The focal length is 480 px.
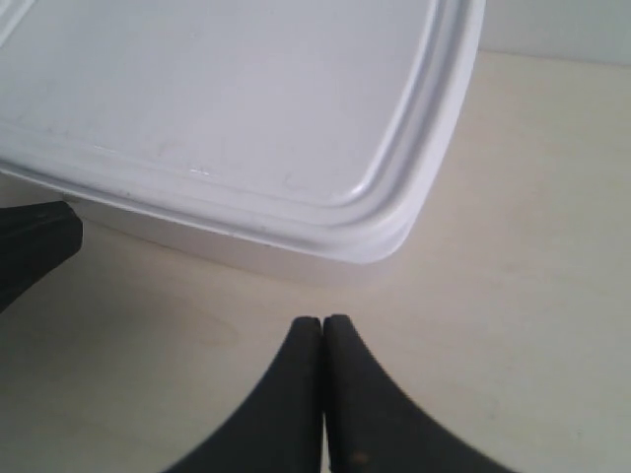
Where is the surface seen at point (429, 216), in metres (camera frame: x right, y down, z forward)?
(0.049, -0.001, 0.209)

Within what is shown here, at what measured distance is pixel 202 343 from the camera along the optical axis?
200 millimetres

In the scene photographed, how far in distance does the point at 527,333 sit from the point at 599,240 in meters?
0.05

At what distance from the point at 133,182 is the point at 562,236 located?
0.540ft

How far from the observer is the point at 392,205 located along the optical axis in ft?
0.47

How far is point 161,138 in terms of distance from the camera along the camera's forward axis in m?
0.17

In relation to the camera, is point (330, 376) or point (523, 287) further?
point (523, 287)

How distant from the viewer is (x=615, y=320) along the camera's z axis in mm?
180

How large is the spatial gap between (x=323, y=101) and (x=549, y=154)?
0.11 metres

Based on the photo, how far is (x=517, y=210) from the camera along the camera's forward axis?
203 mm

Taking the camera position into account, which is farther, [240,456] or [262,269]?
[262,269]

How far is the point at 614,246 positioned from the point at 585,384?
0.182 ft

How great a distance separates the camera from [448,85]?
0.509 ft

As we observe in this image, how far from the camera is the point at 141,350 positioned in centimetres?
20.3

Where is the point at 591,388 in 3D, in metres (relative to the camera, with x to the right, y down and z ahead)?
(0.097, 0.060, 0.171)

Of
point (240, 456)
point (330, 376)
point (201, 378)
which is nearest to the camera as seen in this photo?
point (240, 456)

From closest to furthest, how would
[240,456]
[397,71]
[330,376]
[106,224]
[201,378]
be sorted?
[240,456] → [330,376] → [397,71] → [201,378] → [106,224]

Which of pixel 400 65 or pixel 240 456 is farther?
pixel 400 65

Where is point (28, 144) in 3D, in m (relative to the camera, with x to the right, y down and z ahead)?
(-0.106, -0.027, 0.181)

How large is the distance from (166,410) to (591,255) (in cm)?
17.6

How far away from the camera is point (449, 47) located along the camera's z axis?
166mm

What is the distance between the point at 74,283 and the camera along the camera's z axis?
8.68 inches

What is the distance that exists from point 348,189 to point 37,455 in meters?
0.16
